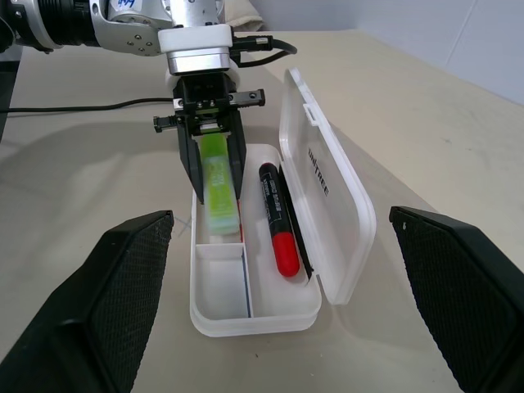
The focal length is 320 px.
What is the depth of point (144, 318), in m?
0.077
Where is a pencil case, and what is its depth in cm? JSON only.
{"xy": [253, 304], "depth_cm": 21.7}
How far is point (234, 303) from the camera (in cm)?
21.5
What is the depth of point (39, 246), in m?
0.242
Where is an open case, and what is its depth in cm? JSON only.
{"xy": [328, 205], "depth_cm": 20.7}
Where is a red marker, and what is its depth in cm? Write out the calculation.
Position in the image: (277, 217)
Edge pixels: (268, 222), (288, 218)
Size in the image = √((288 - 268)² + (222 - 218)²) = 20 px
Actual size ≈ 1.6 cm
Distance from the camera = focal length × actual size / size in the image = 320 × 1.6 / 20 = 25.6 cm
